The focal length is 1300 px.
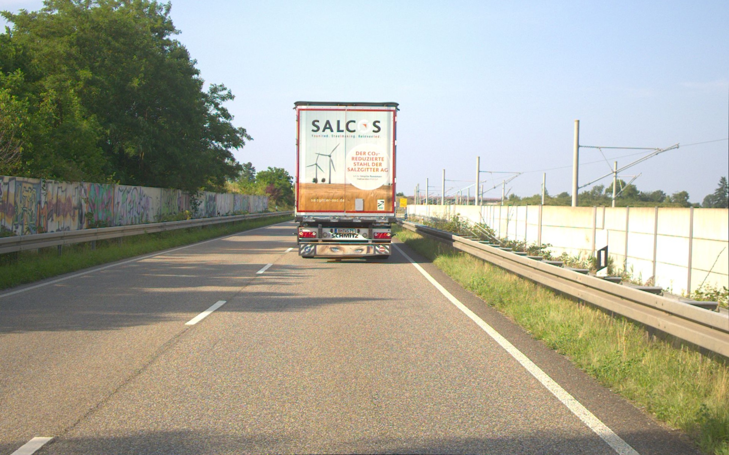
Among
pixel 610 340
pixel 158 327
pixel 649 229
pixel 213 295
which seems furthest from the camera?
pixel 649 229

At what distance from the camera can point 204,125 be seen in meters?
65.2

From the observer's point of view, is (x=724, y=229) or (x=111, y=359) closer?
(x=111, y=359)

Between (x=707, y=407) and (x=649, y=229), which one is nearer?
(x=707, y=407)

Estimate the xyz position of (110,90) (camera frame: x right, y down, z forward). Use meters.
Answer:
(-11.02, -5.80, 57.05)

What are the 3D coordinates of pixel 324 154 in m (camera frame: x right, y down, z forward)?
(-0.92, -1.68, 31.86)

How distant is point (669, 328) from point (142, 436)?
5080mm

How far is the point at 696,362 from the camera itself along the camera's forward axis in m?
11.9

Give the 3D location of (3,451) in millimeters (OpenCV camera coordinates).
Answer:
(-2194, 1393, 7969)

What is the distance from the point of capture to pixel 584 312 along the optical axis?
16637mm

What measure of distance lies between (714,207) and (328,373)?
3288 cm

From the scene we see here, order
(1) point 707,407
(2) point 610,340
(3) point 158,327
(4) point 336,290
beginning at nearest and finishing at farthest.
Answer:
(1) point 707,407 → (2) point 610,340 → (3) point 158,327 → (4) point 336,290

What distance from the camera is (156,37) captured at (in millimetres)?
60037

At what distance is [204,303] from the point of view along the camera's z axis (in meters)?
19.5

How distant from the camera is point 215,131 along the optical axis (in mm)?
69750

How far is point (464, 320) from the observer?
1708 cm

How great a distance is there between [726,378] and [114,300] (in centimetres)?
1137

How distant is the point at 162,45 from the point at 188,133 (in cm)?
478

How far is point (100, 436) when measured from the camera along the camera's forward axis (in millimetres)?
8477

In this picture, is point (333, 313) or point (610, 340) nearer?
point (610, 340)

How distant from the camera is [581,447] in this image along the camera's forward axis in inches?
326

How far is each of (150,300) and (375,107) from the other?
42.2 feet

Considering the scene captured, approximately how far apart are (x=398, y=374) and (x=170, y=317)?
6162 mm
